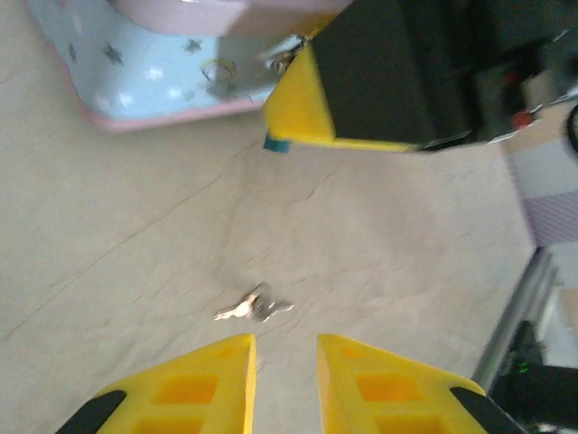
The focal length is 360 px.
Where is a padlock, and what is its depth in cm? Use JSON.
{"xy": [277, 143], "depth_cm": 16.4}
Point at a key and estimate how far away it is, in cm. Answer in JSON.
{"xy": [253, 306], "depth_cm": 20.1}
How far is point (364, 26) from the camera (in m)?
0.117
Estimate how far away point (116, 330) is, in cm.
15.3
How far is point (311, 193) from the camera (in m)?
0.247
